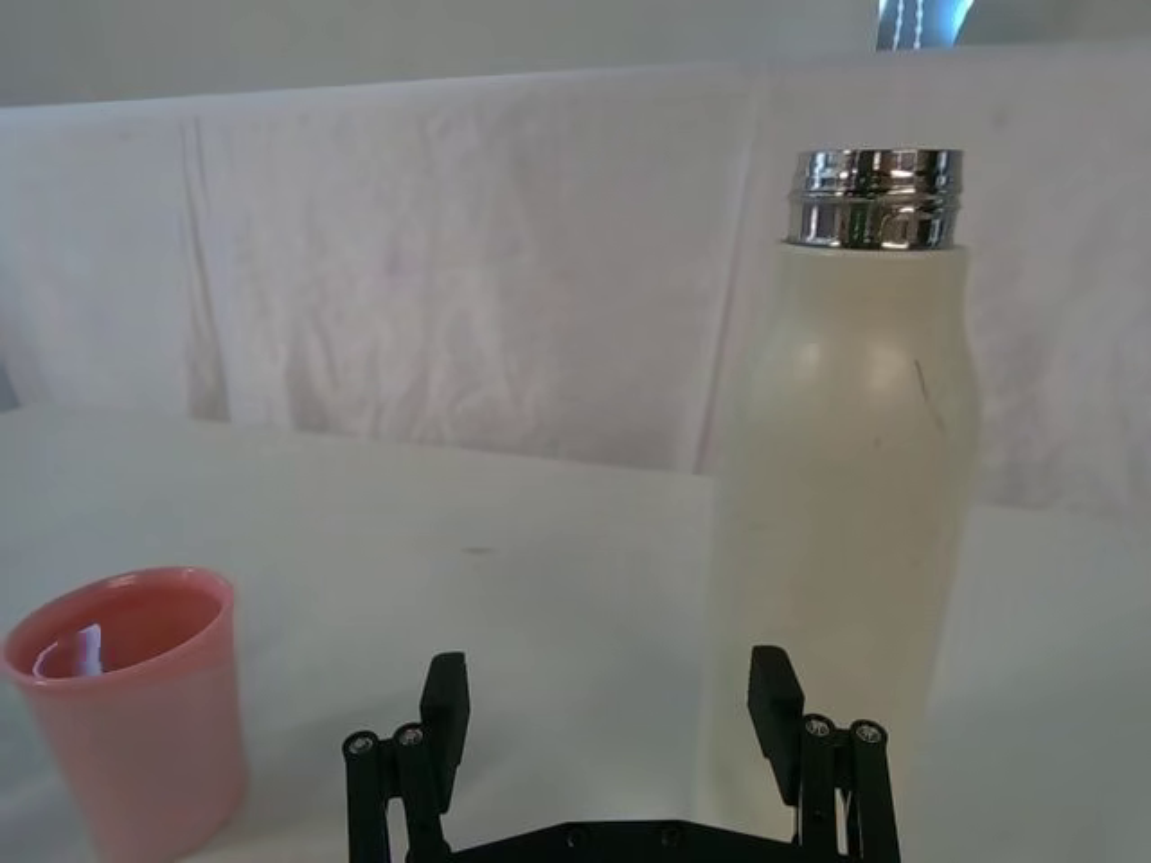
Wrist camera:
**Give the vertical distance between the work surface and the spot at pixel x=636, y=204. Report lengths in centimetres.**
20.8 centimeters.

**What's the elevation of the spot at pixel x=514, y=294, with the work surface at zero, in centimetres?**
13.3 centimeters.

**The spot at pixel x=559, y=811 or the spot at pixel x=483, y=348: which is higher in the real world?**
The spot at pixel x=483, y=348.

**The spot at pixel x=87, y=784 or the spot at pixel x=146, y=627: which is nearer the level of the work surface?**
The spot at pixel x=87, y=784.

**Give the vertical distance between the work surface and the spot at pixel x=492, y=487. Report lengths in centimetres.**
0.0 centimeters.

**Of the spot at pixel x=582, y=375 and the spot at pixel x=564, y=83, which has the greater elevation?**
The spot at pixel x=564, y=83.

